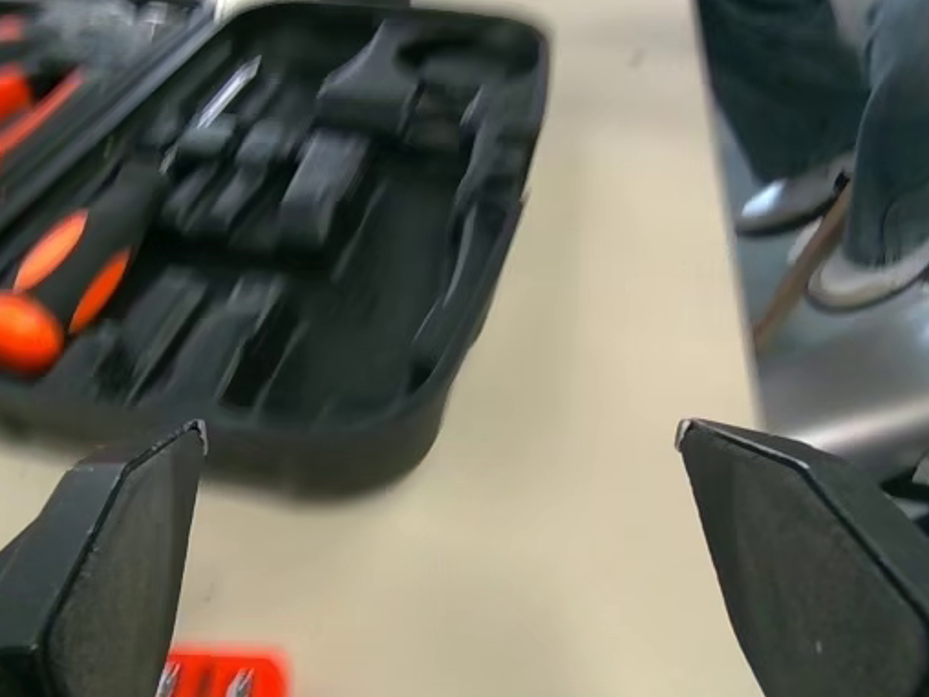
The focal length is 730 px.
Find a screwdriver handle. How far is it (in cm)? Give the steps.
Pixel: (66, 278)
Endpoints: (43, 237), (111, 296)
Span in pixels = √((111 − 43)² + (296 − 237)²) = 90 px
Physical span ≈ 2.5 cm
Depth = focal length × physical span ÷ span in pixels = 730 × 2.5 ÷ 90 = 20.3 cm
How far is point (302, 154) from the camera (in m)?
0.234
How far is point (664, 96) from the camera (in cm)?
30.5
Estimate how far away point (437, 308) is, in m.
0.179
